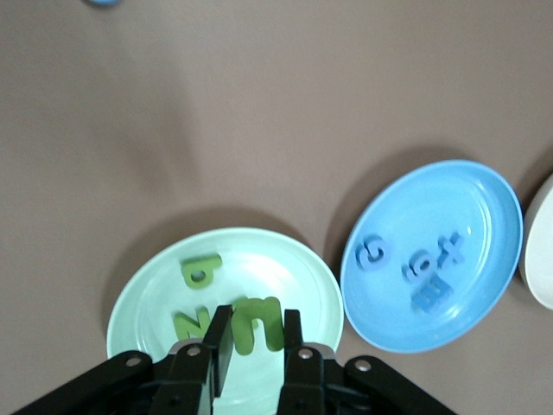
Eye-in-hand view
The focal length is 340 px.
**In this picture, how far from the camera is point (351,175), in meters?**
0.293 m.

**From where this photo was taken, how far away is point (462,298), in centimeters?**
36.2 cm.

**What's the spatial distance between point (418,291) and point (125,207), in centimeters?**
29.3 cm.

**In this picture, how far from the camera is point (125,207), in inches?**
9.9 in.

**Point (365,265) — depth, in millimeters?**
313 mm.

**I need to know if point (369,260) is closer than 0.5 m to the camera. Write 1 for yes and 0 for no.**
1

